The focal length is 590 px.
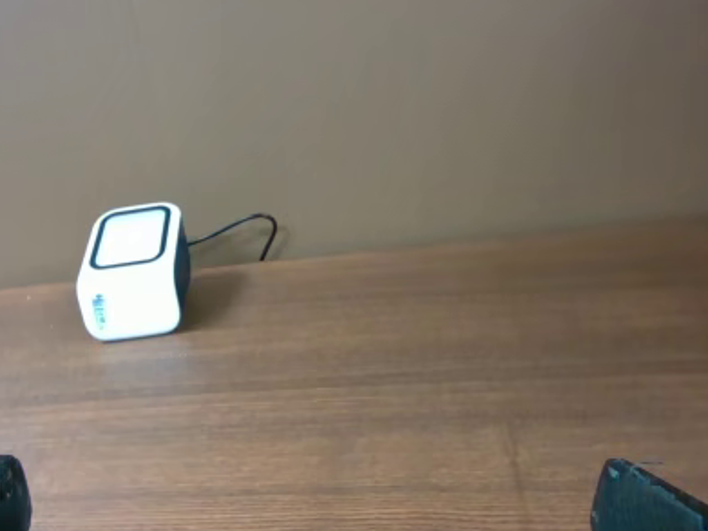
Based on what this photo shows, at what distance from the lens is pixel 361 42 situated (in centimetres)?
55.9

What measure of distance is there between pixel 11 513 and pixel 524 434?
0.325 m

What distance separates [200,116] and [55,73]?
0.153m

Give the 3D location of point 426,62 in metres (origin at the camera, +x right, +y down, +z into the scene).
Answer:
(0.068, -0.193, 0.566)

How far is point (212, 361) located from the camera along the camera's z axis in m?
0.473

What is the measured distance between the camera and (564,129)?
0.591 m

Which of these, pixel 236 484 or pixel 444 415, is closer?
pixel 236 484

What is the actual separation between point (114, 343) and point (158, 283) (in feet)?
0.236

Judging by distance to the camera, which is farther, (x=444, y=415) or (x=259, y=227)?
(x=259, y=227)

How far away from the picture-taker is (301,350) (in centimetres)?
47.3

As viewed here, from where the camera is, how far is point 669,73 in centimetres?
56.6

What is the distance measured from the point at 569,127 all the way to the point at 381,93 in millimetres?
187

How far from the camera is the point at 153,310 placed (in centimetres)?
50.9

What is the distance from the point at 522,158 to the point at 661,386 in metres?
0.285

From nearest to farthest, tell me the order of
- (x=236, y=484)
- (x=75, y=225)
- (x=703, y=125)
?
(x=236, y=484) < (x=703, y=125) < (x=75, y=225)

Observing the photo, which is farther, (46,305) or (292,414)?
(46,305)

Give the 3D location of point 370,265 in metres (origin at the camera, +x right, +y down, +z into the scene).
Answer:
(0.016, 0.000, 0.601)

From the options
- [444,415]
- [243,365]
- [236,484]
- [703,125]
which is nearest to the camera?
[236,484]

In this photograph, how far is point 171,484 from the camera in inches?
13.88

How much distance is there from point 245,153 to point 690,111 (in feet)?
1.427

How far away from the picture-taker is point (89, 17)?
553 mm

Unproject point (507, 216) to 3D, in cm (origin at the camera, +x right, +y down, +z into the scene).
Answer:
(16.0, -5.1, 63.0)

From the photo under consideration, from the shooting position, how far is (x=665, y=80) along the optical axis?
1.868ft
